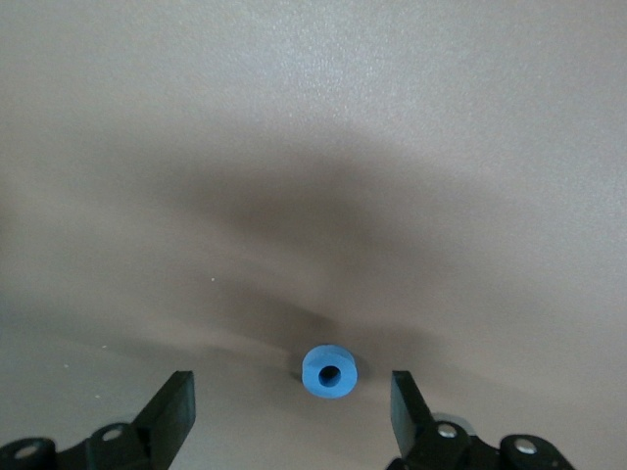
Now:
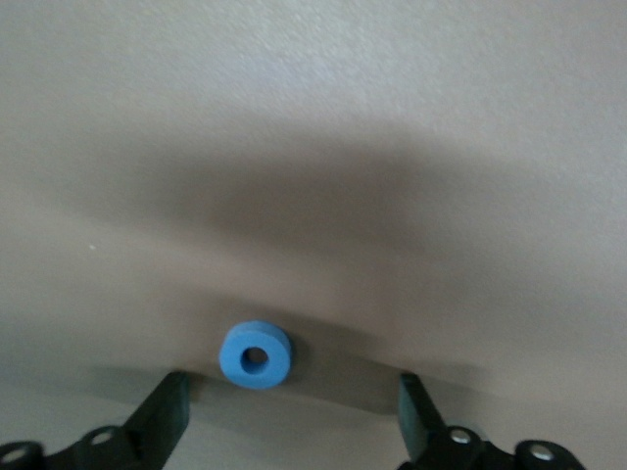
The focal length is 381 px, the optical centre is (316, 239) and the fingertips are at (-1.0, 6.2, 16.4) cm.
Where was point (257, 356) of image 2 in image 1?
[331, 372]
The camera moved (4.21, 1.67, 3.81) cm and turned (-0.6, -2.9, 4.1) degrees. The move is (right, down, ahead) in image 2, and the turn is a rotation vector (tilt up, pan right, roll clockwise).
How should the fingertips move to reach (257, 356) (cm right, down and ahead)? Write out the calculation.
Match in image 1: (331, 372)
Lens distortion: small
Corrected for the turn = (331, 372) rotated by (0.6, 2.9, -4.1) degrees = (360, 366)
Parallax in x = 360 − 257 = 103 px
Pixels from centre = 360 − 316 = 44 px
Depth = (focal length × move right − pixels from centre × move ahead) / parallax = (381 × 4.21 − 44 × 3.81) / 103 = (1604.01 − 167.64) / 103 = 1436.37 / 103 = 13.9 cm
Right of the camera = (x − centre x) × depth / focal length = (257 − 316) × 13.9 / 381 = -2.2 cm
Down from the camera = (y − centre y) × depth / focal length = (356 − 239) × 13.9 / 381 = 4.3 cm
From the fingertips = (right, down, depth) − fingertips = (-2.2, 4.3, 13.9) − (-1.0, 6.2, 16.4) = (-1.2, -1.9, -2.5) cm
Is that point where the fingertips would close? no
